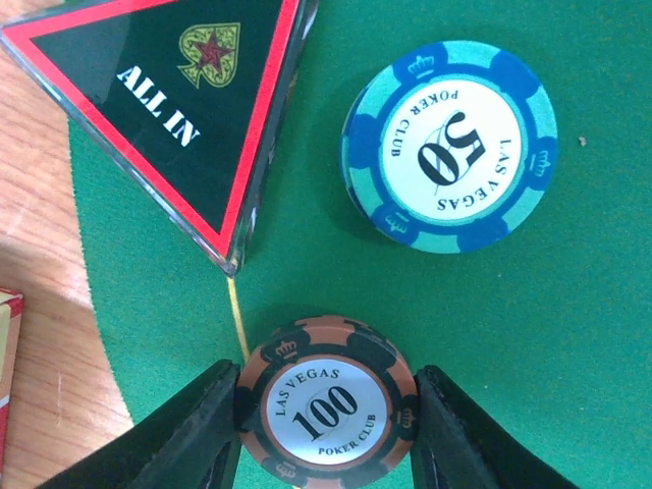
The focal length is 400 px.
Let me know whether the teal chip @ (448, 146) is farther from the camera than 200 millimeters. Nope.
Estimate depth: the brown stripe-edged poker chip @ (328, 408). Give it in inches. 3.4 inches.
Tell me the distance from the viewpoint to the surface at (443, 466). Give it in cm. 7.3 centimeters.
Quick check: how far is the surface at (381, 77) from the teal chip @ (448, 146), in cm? 1.8 centimeters.
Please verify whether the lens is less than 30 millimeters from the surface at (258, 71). Nope.
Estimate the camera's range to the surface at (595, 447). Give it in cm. 10.5 centimeters.
